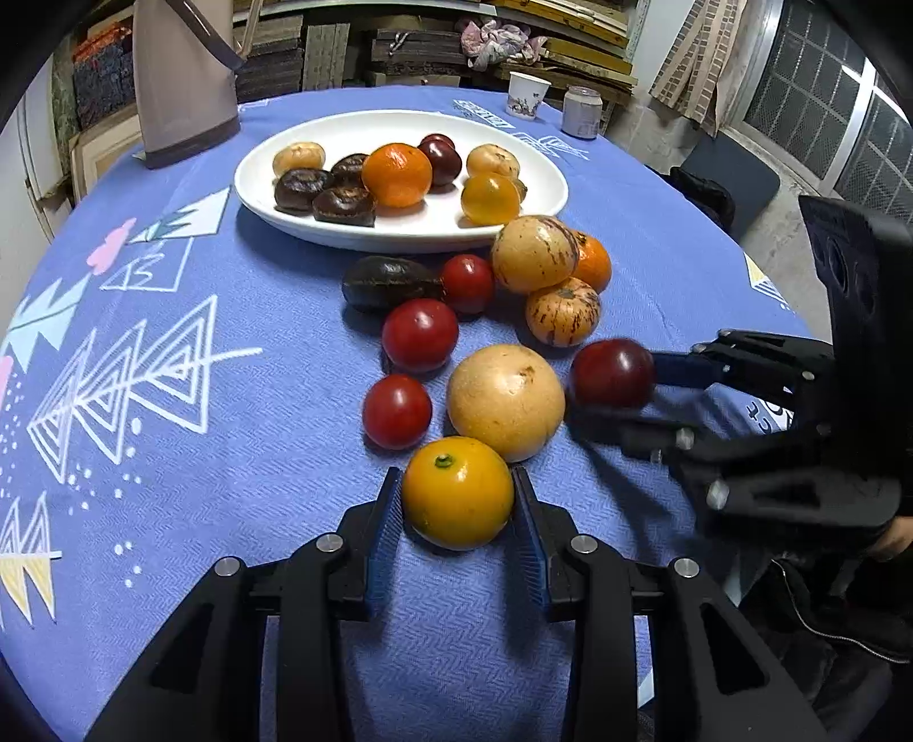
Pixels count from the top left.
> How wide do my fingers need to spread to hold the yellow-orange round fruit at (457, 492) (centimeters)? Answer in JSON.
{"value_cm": 3.6}
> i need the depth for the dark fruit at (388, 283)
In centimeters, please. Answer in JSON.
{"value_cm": 13.9}
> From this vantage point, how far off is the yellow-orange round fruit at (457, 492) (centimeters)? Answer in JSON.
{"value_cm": 9.7}
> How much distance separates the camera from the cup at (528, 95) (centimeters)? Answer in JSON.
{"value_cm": 42.6}
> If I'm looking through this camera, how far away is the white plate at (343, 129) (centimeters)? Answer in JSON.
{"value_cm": 26.5}
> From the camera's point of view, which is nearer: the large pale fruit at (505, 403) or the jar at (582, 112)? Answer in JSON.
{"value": "large pale fruit"}
